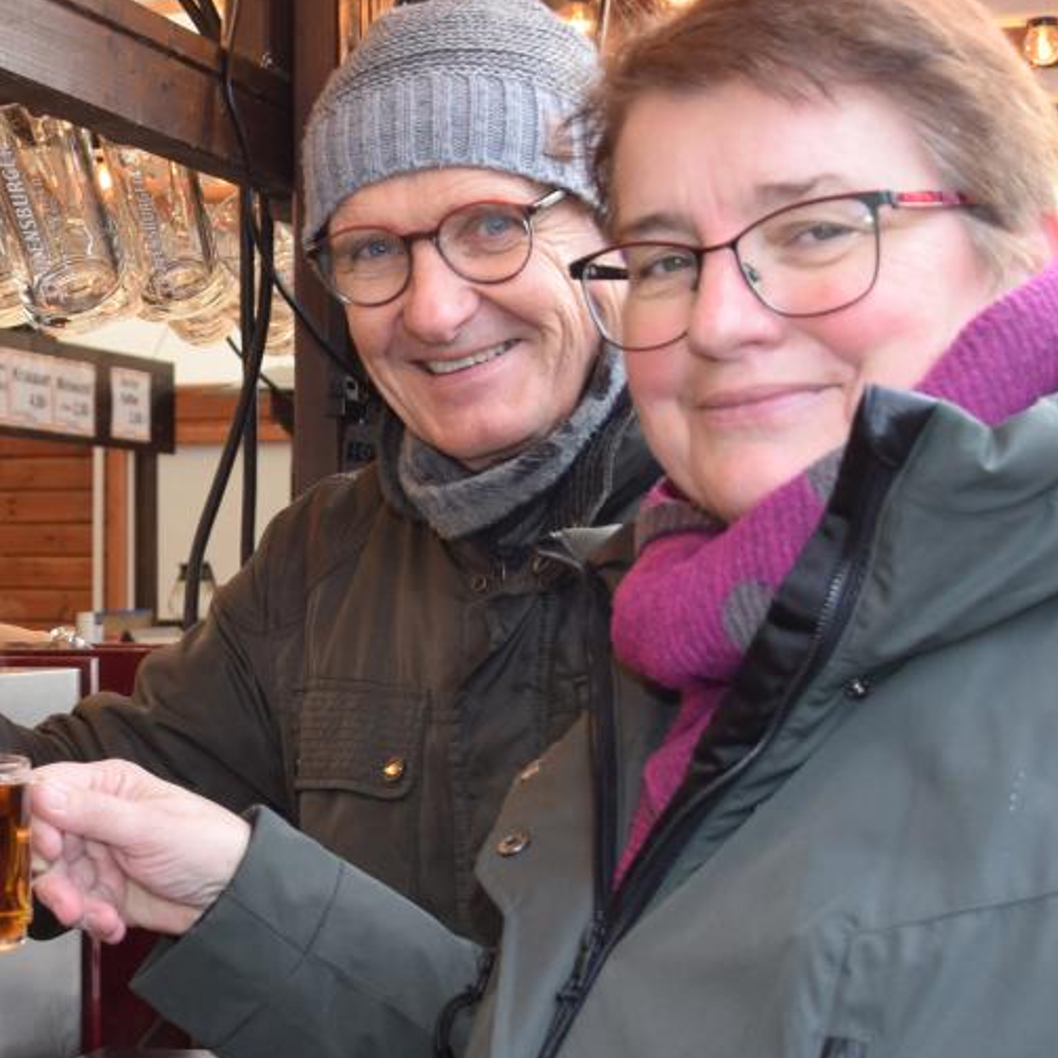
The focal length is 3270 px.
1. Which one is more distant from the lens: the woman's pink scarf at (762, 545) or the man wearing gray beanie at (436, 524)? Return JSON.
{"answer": "man wearing gray beanie"}
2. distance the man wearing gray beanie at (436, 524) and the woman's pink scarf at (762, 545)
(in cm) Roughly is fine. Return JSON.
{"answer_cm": 44}
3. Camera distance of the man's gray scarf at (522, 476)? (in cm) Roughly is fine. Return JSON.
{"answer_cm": 170}
